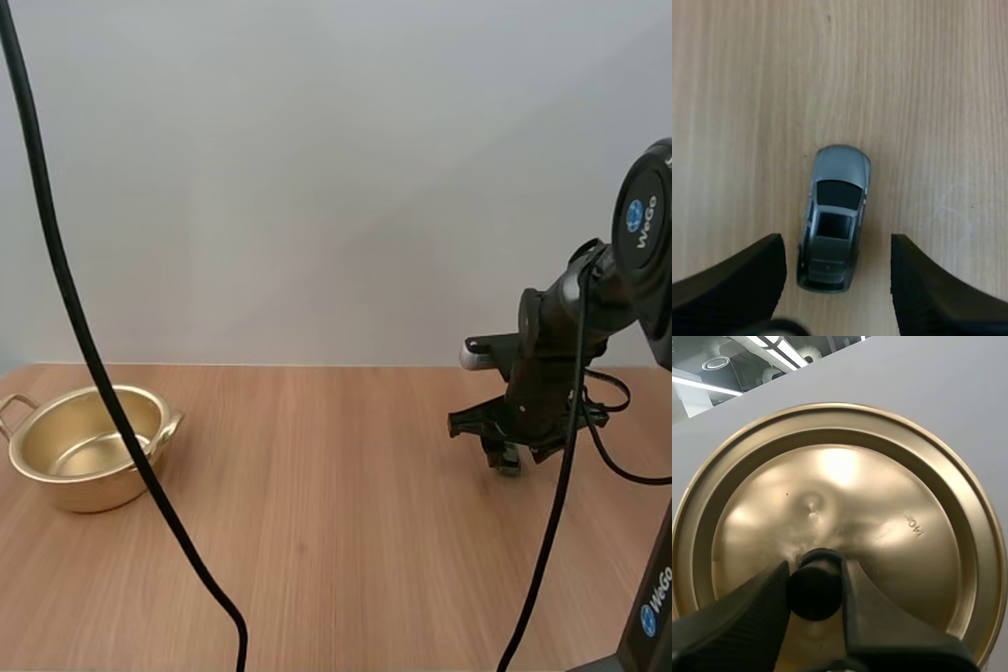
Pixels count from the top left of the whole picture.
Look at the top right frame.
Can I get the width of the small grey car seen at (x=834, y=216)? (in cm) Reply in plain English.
The small grey car seen at (x=834, y=216) has a width of 2.5 centimetres.

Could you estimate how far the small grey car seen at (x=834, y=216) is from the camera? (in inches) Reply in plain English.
The small grey car seen at (x=834, y=216) is at a depth of 4.6 inches.

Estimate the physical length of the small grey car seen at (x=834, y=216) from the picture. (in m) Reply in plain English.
Measured along its longest side, the small grey car seen at (x=834, y=216) is about 0.067 metres.

